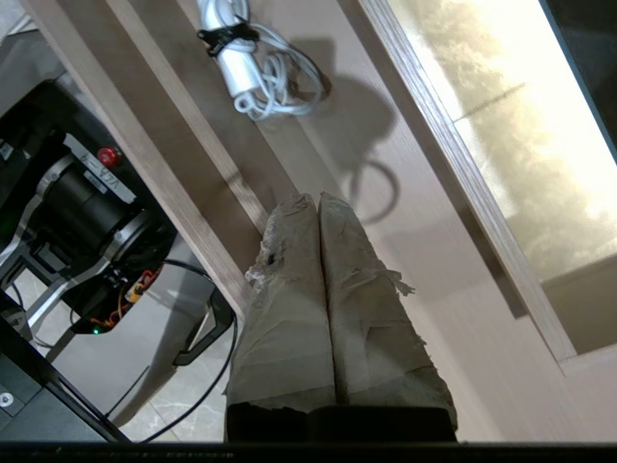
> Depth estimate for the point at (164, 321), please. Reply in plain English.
The point at (164, 321) lies at roughly 63.5 cm from the camera.
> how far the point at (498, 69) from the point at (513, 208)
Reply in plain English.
The 3D distance between the point at (498, 69) and the point at (513, 208) comes to 22.7 cm.
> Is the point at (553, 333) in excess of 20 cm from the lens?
yes
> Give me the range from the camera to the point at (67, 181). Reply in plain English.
The point at (67, 181) sits 62.4 cm from the camera.
